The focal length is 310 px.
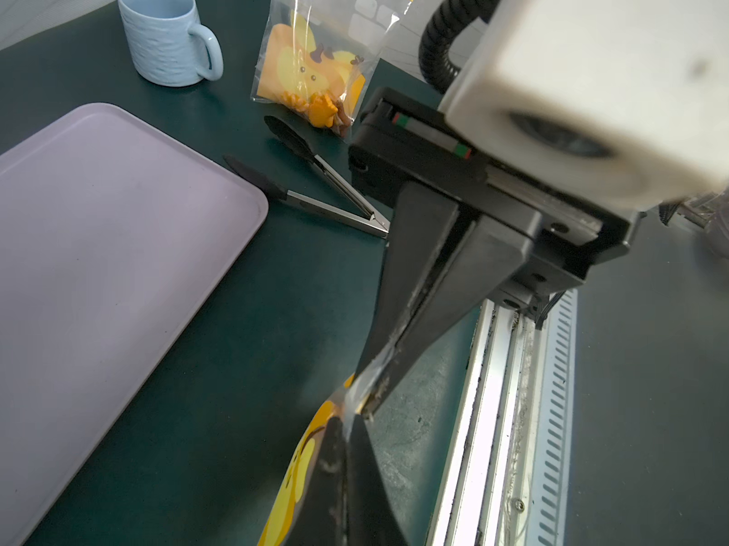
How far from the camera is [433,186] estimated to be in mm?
109

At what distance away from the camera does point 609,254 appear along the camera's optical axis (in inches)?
4.51

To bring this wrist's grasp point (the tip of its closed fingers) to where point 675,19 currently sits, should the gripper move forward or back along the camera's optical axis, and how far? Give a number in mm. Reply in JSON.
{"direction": "back", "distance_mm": 51}

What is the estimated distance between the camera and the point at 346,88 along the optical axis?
0.444 m

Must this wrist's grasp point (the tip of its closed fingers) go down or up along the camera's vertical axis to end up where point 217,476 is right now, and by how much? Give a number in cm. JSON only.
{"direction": "down", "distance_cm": 11.6}

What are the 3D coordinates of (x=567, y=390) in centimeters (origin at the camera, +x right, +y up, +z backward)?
(24.9, -13.5, -40.1)

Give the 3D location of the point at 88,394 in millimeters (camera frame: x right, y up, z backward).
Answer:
(-240, -99, -253)

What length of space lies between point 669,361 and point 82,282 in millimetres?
737

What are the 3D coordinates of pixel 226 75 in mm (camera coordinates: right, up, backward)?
(-219, 294, -463)

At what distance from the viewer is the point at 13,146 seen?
32.1cm

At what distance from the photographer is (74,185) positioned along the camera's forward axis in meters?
0.321

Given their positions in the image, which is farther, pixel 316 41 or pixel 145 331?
pixel 316 41

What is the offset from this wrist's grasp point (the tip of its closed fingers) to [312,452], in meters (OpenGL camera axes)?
(-0.012, -0.011, -0.011)

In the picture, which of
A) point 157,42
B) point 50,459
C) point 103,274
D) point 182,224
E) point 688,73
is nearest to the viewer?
point 688,73

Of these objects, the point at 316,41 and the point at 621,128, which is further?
the point at 316,41

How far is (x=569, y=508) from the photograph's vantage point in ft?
1.121

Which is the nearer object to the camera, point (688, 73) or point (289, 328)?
point (688, 73)

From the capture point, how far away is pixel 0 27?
36.6 centimetres

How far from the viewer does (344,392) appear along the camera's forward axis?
0.100 meters

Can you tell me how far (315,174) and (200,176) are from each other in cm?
15.0

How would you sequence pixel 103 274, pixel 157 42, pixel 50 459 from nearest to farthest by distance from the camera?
pixel 50 459 < pixel 103 274 < pixel 157 42

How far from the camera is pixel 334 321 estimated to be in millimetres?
348

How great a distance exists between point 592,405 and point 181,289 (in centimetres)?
49.8

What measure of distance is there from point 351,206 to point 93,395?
33.0 cm

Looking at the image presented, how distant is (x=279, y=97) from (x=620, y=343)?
59.1 cm

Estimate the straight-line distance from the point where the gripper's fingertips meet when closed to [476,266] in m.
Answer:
0.067

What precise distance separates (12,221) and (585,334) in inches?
27.26
